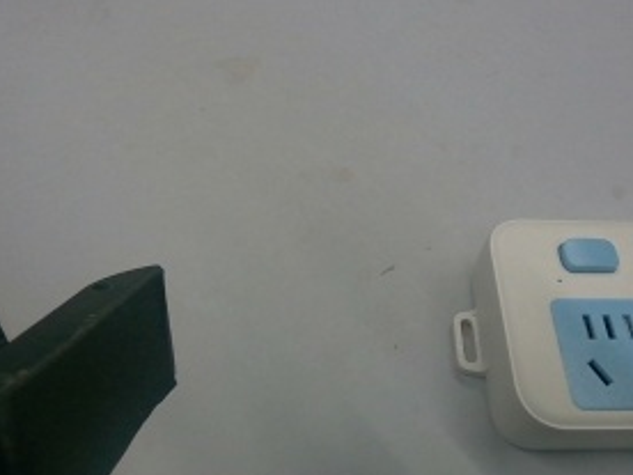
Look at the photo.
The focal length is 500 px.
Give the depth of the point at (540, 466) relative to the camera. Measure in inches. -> 5.9in
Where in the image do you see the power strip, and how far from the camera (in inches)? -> (521, 356), 5.5in
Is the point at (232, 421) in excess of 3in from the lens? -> yes
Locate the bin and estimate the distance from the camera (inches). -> not in this picture
